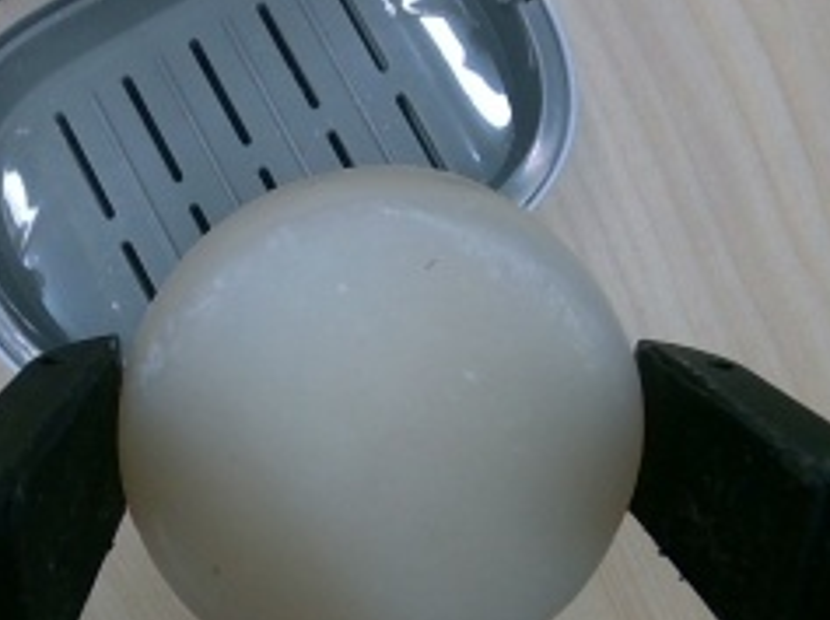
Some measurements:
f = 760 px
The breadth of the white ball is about 0.058 m.
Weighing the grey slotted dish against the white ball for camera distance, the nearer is the white ball.
